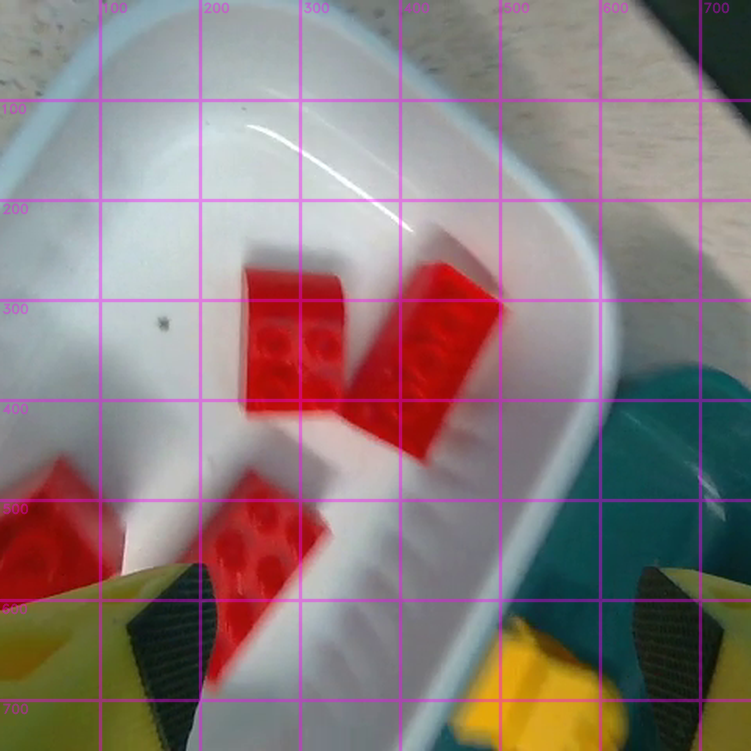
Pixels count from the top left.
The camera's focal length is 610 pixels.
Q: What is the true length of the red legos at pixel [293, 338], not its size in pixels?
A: 46 mm.
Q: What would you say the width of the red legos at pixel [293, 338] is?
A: 31 mm.
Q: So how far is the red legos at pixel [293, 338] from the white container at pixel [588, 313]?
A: 94 mm.
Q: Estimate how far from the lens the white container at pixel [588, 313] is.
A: 191 mm.
